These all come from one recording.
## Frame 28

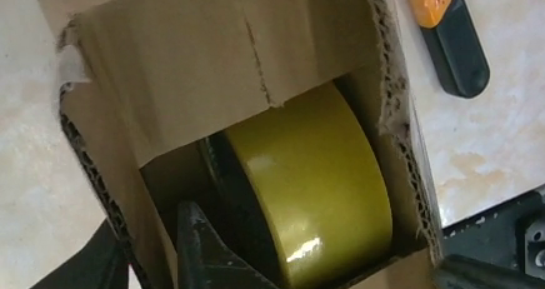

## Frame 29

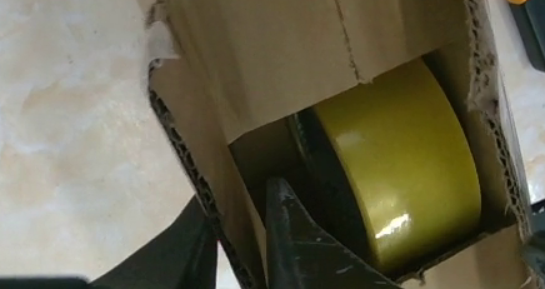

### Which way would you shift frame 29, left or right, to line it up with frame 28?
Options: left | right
left

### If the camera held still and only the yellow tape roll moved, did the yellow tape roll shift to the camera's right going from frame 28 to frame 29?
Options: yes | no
yes

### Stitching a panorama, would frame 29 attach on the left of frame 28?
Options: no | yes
yes

